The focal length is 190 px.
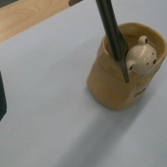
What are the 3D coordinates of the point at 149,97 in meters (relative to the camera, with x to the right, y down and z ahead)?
(0.092, 0.019, 0.261)

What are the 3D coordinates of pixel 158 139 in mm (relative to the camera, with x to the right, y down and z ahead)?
(92, 69, 227)

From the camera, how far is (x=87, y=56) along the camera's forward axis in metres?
0.293

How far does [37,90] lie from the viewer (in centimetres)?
24.8

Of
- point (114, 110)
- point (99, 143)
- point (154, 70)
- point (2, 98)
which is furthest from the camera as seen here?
point (114, 110)

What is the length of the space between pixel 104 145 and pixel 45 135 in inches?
2.72

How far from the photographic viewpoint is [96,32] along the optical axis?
12.79 inches

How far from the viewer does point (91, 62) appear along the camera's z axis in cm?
28.6

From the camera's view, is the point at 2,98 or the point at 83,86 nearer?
the point at 2,98

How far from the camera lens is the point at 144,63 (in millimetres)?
163

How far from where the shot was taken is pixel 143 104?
25.4 centimetres

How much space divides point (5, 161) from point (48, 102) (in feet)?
0.268

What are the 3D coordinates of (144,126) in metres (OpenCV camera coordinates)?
(0.077, 0.054, 0.235)

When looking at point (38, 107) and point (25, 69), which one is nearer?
point (38, 107)

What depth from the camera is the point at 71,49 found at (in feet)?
0.974

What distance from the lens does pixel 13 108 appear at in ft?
0.754

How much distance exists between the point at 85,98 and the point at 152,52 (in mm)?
112

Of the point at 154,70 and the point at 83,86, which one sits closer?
the point at 154,70

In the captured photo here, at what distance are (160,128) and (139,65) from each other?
113 mm

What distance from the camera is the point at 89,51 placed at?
0.977ft

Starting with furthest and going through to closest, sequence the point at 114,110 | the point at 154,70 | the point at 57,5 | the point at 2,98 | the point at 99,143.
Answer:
the point at 57,5, the point at 114,110, the point at 99,143, the point at 154,70, the point at 2,98

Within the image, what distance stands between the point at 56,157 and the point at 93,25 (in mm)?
230

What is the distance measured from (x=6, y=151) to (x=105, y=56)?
0.479 ft
